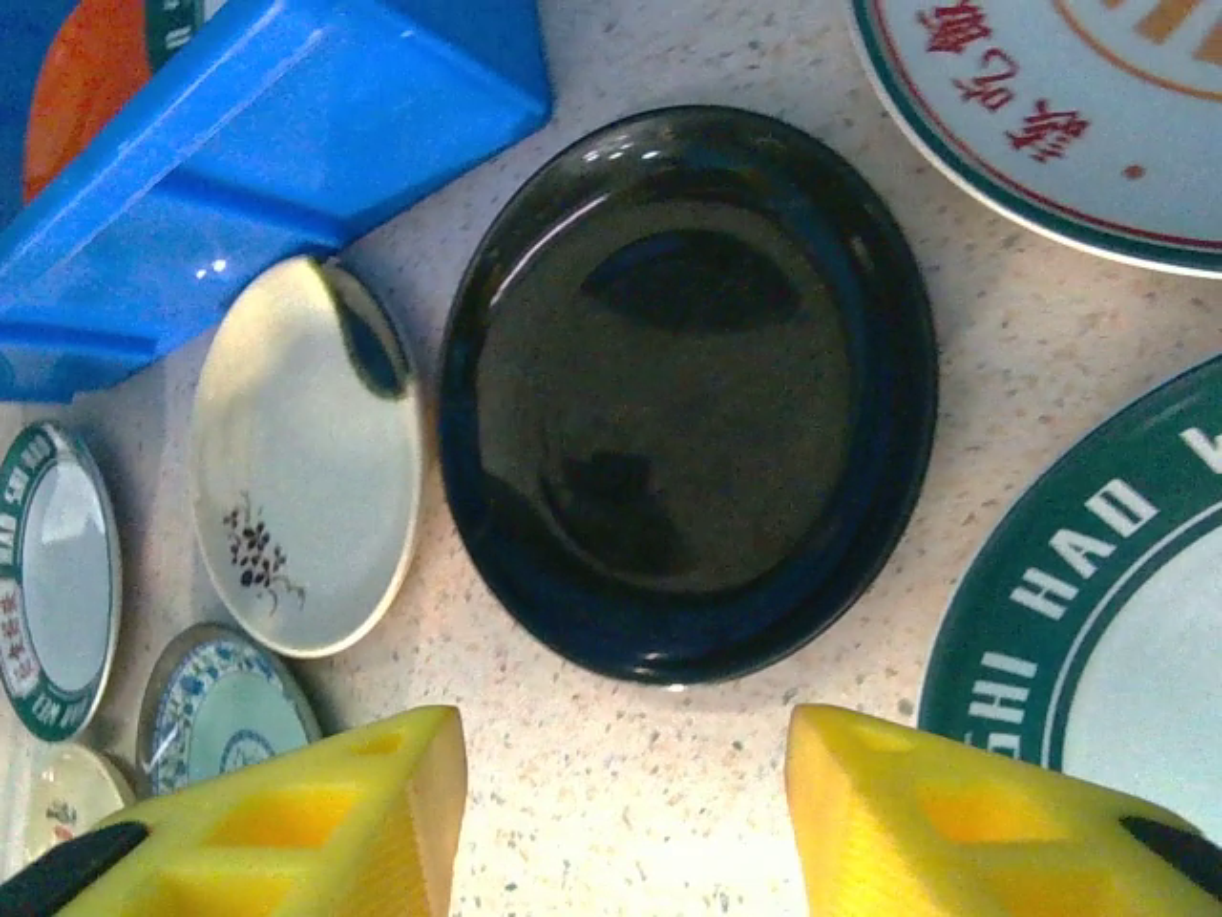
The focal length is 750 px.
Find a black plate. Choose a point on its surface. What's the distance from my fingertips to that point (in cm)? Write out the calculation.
Where the fingertips would meet: pixel (624, 743), depth ≈ 9.3 cm
Black plate: pixel (690, 394), depth ≈ 20.2 cm
Ahead = object depth - fingertip depth = 20.2 - 9.3 = 10.9 cm
Right of the fingertips ≈ 1.9 cm
Down from the fingertips ≈ -5.4 cm
Distance = sqrt(ahead^2 + right^2 + down^2) = sqrt(10.9^2 + 1.9^2 + (-5.4)^2) = 12.3 cm
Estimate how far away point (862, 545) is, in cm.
16.4
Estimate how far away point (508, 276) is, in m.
0.23
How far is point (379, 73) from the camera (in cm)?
19.0
